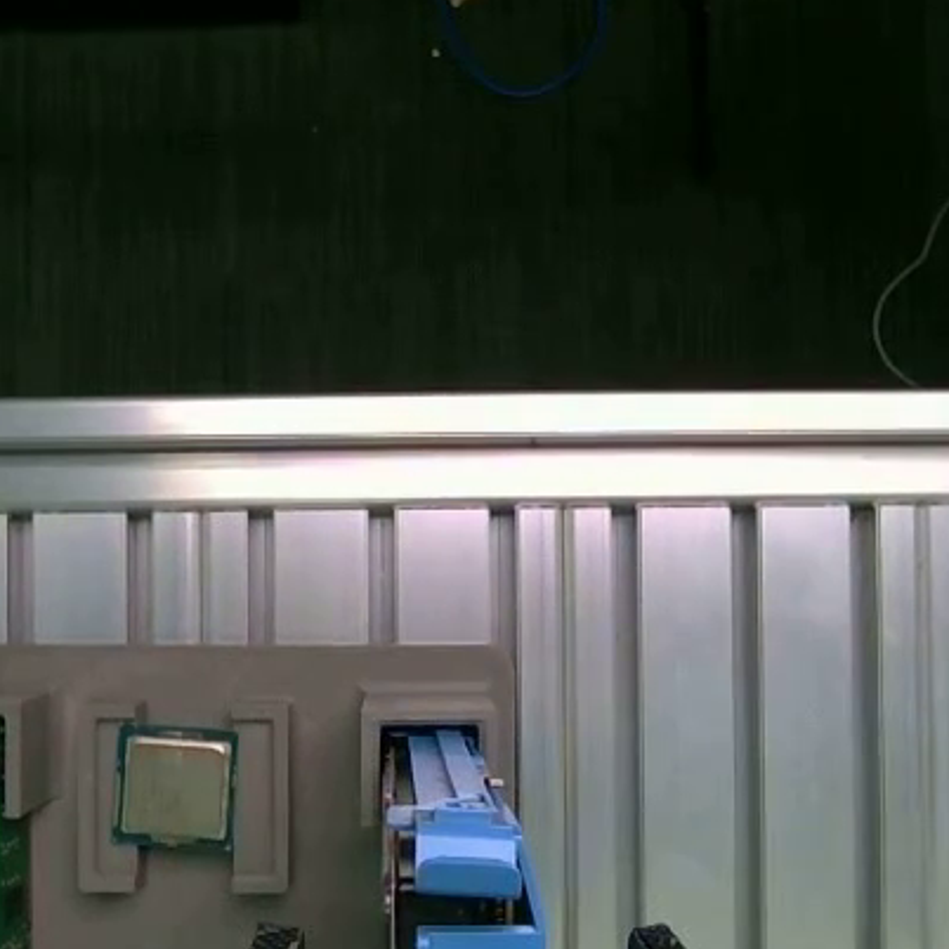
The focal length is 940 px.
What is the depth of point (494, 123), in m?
1.114
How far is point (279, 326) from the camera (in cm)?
110.7
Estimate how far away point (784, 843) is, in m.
0.304
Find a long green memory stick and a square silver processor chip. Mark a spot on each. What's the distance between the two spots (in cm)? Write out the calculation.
Long green memory stick: pixel (10, 888), depth ~ 28.1 cm
Square silver processor chip: pixel (175, 787), depth ~ 28.3 cm
Offset in the image plane ~ 5.9 cm
Depth offset = 28.3 - 28.1 = 0.2 cm
Straight-line distance = sqrt(offset in the image plane**2 + depth offset**2) = sqrt(5.9**2 + 0.2**2) = 5.9 cm
